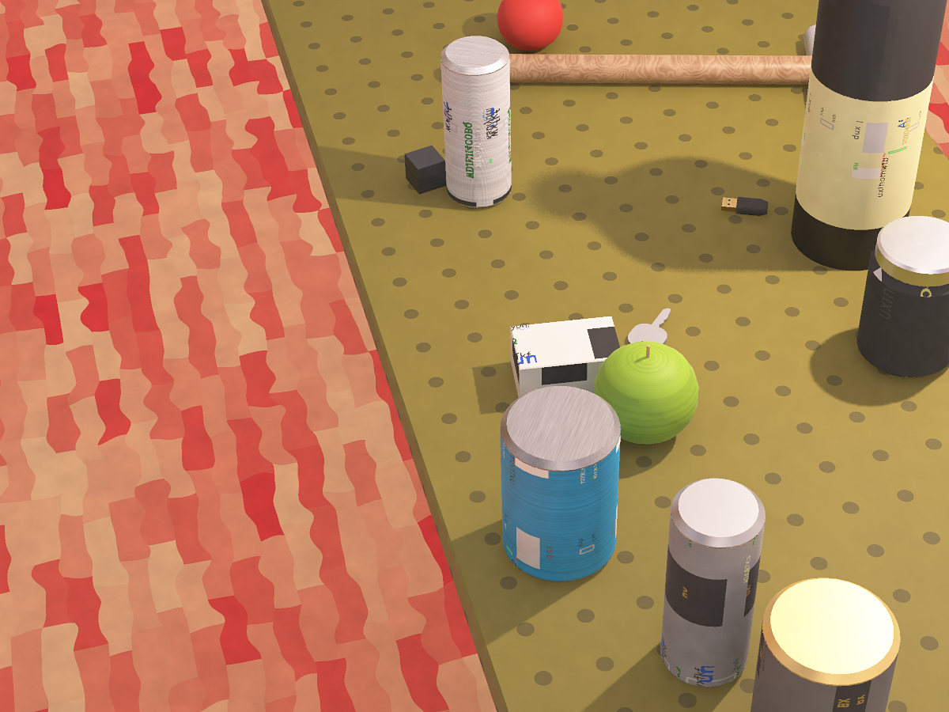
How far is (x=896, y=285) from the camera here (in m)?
1.195

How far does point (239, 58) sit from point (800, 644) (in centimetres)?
236.0

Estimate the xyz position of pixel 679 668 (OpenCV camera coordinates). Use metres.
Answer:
(0.123, 0.188, 1.042)

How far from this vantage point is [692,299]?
1.317 m

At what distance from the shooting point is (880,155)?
49.78 inches

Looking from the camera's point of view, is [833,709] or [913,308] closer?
[833,709]

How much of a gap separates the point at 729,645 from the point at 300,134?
2.034 metres

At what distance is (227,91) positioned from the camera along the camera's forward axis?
303.3 centimetres

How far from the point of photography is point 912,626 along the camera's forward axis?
3.543 ft

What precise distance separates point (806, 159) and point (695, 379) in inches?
8.95

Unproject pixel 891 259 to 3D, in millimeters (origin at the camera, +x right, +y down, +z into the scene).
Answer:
(285, -66, 1189)

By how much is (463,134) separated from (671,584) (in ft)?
1.580

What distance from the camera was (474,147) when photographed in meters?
1.363

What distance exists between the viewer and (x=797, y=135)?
57.94 inches

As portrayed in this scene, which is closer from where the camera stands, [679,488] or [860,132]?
[679,488]

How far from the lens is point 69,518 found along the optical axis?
2.289 metres

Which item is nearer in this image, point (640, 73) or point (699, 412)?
point (699, 412)
